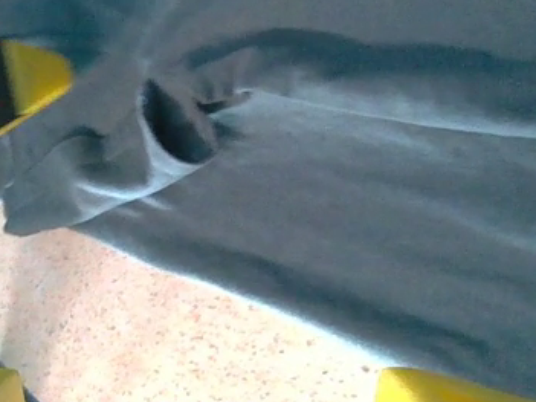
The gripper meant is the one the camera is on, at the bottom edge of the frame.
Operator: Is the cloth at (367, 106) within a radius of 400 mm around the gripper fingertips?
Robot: yes
